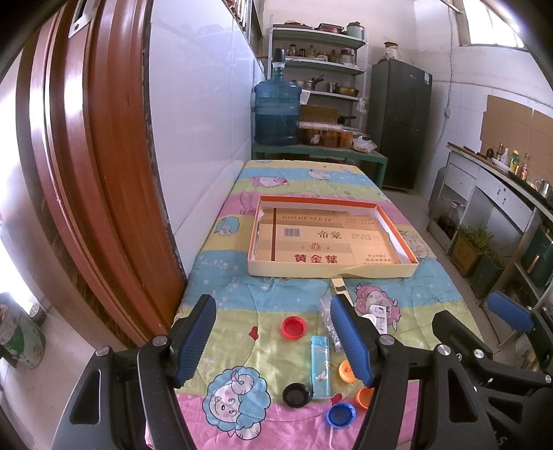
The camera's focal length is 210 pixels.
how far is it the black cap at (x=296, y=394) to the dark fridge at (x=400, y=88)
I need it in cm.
Around 240.3 cm, point to point.
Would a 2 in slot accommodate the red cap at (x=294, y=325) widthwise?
Yes
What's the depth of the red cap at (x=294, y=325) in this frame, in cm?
It's 25.9 cm away.
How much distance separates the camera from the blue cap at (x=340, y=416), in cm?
16.2 cm.
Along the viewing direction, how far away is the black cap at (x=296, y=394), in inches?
The depth is 7.3 in.
